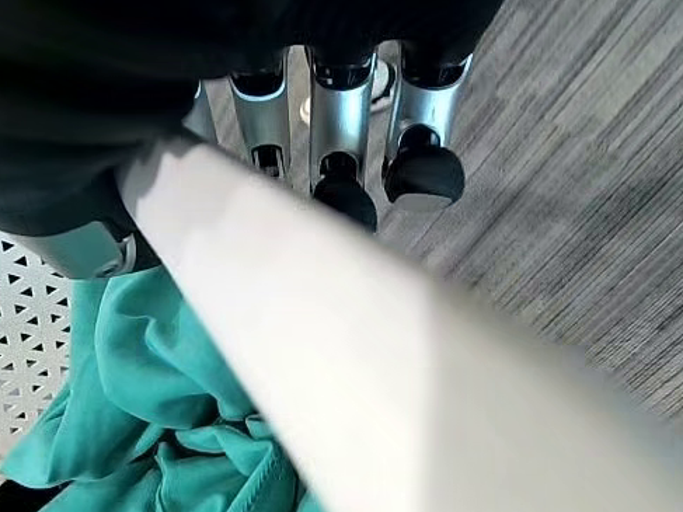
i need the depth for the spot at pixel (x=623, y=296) About 63.5 cm from the camera.
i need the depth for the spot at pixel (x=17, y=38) 4.5 cm.
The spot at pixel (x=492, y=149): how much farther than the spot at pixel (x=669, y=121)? 11.4 cm farther.
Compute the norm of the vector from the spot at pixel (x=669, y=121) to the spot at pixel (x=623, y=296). The distance is about 23.2 cm.
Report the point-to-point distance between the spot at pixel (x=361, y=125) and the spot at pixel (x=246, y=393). It's about 8.5 cm.
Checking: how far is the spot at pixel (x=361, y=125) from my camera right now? It's about 12.8 cm away.
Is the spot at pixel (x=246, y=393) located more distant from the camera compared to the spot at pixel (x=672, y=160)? no
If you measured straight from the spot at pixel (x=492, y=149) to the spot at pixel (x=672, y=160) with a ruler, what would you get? Roughly 22.3 cm in a straight line.
